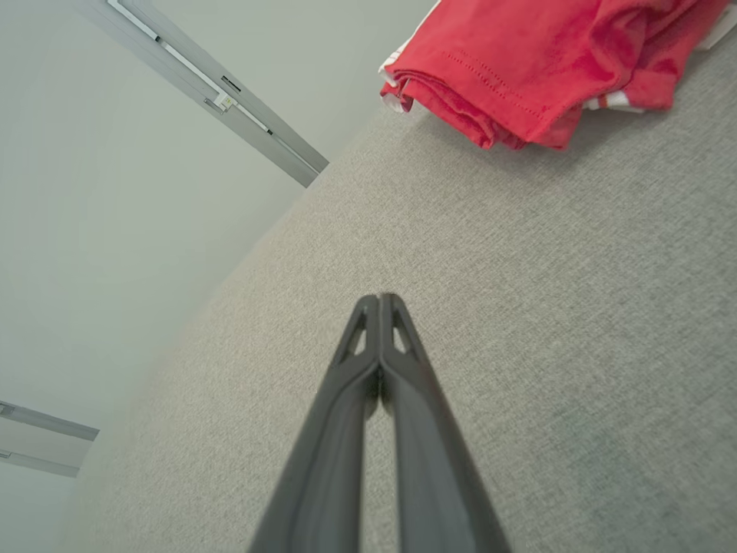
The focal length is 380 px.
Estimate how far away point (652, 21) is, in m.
0.155
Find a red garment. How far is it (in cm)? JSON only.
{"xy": [504, 62], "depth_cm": 18.0}
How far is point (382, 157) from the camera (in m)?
0.327
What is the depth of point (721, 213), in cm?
13.3
